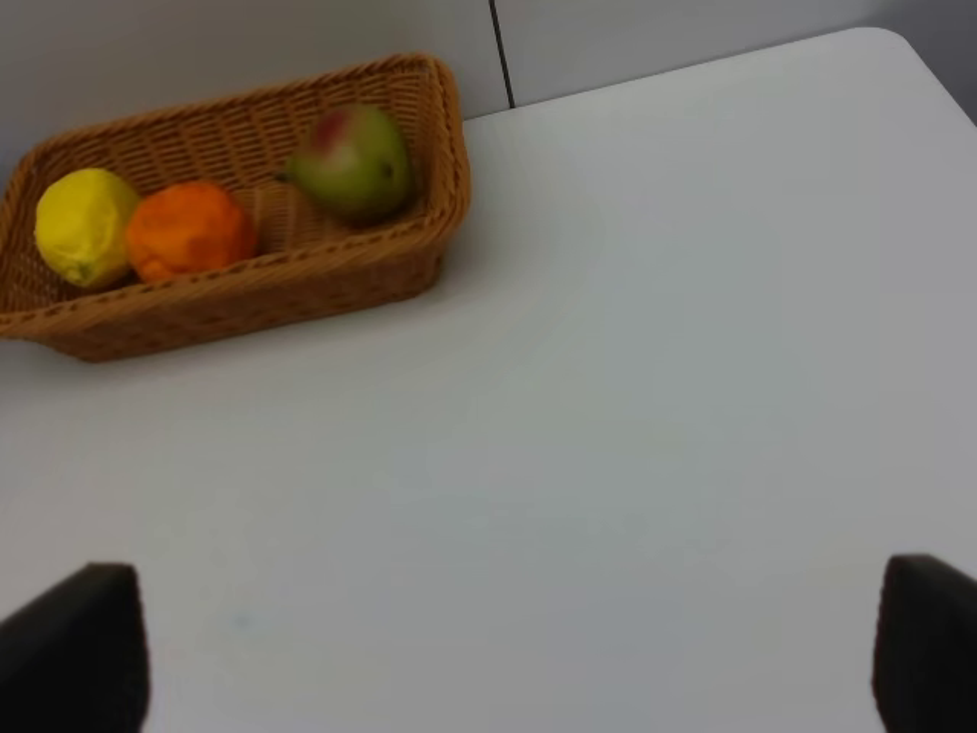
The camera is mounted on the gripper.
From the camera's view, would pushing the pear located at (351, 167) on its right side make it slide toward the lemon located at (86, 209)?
Yes

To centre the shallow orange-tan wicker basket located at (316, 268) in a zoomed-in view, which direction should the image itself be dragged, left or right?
Right

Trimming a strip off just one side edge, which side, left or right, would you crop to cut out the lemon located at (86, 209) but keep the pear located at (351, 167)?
Left

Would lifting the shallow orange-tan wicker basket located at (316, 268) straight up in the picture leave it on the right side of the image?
No

